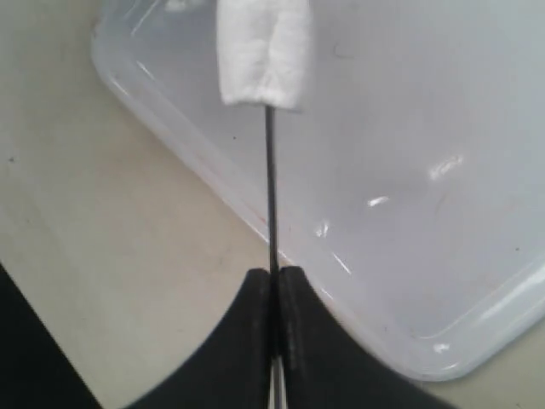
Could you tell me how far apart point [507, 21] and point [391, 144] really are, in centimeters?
7.4 centimeters
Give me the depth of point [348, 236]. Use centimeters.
Point [348, 236] sits about 21.9 centimeters away.
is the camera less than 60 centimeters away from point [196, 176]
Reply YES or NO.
YES
